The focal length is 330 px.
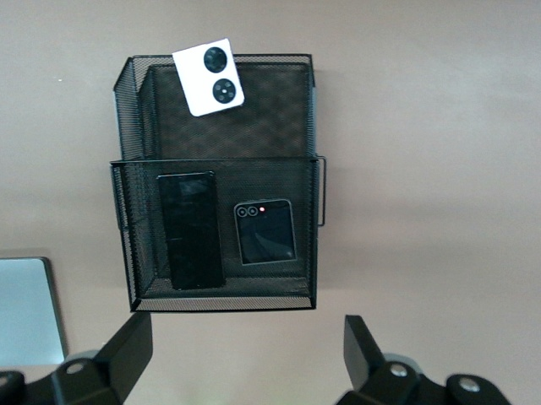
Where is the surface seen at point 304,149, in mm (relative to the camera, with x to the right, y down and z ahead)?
(52, -88, 533)

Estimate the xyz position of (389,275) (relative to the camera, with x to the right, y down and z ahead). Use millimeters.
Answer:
(207, 128, 581)

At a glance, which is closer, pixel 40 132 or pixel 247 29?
pixel 247 29

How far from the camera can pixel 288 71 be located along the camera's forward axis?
0.504 m

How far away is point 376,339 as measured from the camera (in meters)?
0.610

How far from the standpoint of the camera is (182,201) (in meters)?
0.405

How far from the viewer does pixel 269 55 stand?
1.488 feet

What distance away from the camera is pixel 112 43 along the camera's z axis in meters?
0.495

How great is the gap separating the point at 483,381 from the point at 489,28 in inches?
22.60

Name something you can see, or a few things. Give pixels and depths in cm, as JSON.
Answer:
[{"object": "black flip phone", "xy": [265, 232], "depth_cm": 41.5}, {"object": "slab phone", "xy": [190, 229], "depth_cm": 41.4}, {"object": "lilac-white phone", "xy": [209, 76], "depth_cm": 42.2}, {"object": "rack", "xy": [317, 194], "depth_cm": 41.3}]

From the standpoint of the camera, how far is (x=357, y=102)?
20.30 inches

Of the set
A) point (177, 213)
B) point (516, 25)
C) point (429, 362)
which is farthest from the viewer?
point (429, 362)

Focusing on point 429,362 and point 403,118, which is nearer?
point 403,118

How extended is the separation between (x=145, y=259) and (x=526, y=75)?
64.6cm

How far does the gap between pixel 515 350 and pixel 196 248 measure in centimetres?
63.2

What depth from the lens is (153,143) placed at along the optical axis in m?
0.513

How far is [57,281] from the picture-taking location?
0.582 m

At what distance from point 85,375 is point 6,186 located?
0.592 meters
